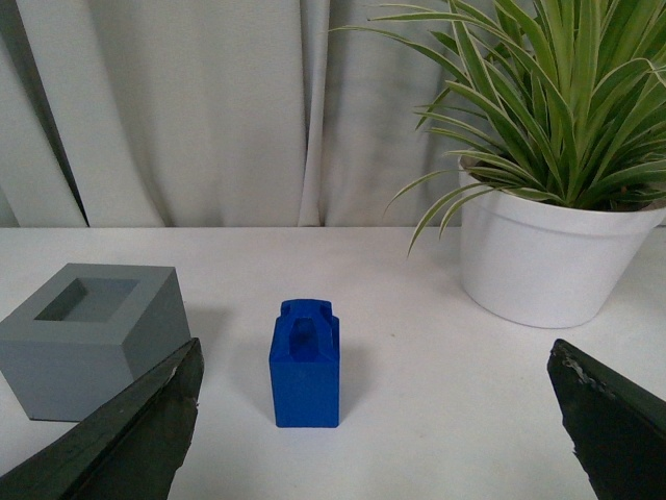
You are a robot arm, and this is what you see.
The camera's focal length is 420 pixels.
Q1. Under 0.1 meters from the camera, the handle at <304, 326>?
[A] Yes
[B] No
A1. [B]

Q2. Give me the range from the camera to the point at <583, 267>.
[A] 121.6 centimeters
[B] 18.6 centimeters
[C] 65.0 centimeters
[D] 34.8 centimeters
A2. [D]

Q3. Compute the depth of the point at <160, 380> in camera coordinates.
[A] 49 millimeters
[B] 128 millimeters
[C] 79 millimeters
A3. [C]

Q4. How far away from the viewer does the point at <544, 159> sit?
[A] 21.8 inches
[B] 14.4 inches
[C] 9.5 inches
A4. [B]

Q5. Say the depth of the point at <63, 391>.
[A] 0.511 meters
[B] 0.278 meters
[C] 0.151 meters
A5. [B]

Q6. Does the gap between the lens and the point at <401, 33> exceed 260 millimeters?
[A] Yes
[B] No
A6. [A]

